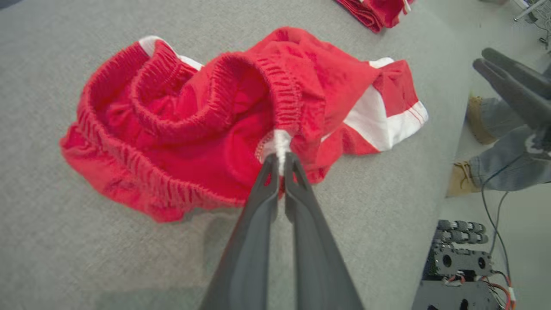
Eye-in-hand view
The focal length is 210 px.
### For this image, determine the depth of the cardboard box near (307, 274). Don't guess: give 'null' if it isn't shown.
null

